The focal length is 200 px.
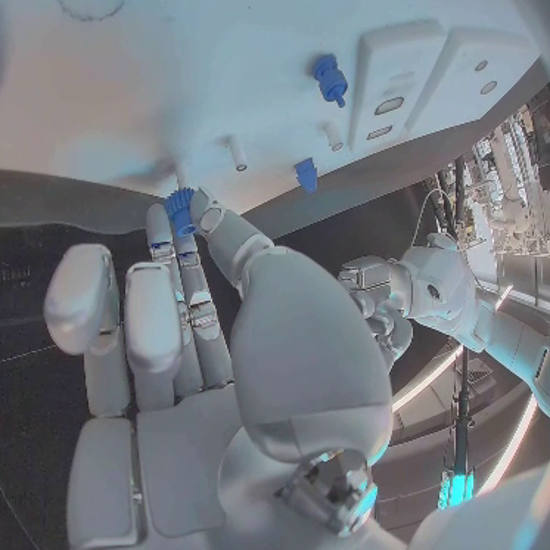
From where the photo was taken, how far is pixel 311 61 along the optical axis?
0.261 ft

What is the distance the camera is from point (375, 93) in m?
0.103

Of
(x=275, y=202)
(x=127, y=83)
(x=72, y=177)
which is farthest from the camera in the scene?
(x=275, y=202)

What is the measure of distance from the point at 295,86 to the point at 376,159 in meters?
0.210

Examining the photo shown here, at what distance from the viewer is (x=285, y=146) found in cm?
15.7

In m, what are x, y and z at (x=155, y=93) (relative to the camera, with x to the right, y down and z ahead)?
(-0.051, -0.066, 0.063)

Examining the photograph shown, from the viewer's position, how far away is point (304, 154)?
18.1cm

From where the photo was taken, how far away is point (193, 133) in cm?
10.1

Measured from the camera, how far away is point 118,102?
5.6 centimetres

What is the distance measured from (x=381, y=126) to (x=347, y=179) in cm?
15.7

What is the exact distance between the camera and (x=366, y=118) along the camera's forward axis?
13.0cm

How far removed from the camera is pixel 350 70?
9.0 cm

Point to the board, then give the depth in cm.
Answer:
[188, 49], 5.3 cm

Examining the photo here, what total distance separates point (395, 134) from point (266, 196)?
0.560ft

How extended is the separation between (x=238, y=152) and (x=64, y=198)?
13.0 centimetres

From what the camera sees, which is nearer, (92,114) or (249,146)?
(92,114)

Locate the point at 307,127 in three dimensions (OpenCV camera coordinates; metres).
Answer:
(0.028, -0.091, 0.139)

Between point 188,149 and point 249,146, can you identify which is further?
point 249,146
